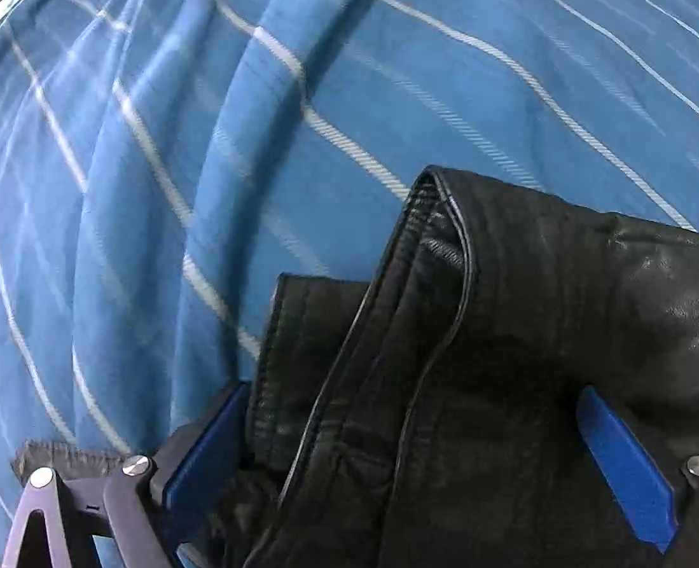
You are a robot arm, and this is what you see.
Give me the depth of the blue striped bedspread at <220, 90>. Answer in a sentence.
The distance from the camera to the blue striped bedspread at <220, 90> is 13.1 cm.
Give me the depth of pixel <523, 203>. Answer in a sentence.
The distance from the camera to pixel <523, 203> is 9.7 cm.
Give me the depth of pixel <445, 252>. Answer in a sentence.
The distance from the camera to pixel <445, 252> is 9.5 cm.
Give me the depth of pixel <374, 153>. Answer in a sentence.
The distance from the camera to pixel <374, 153> is 11.6 cm.
Give me the depth of pixel <276, 209>. Answer in a sentence.
The distance from the camera to pixel <276, 209> is 11.6 cm.
Give me the depth of pixel <505, 145>. Answer in a sentence.
The distance from the camera to pixel <505, 145> is 11.1 cm.
Tell me how far into the scene pixel <365, 436> sits, measured from the camera. Answer in a sentence.
In camera coordinates, pixel <365, 436> has a depth of 9.2 cm.
Report the depth value at pixel <453, 194>. Answer in a sentence.
Pixel <453, 194> appears at a camera distance of 9.3 cm.
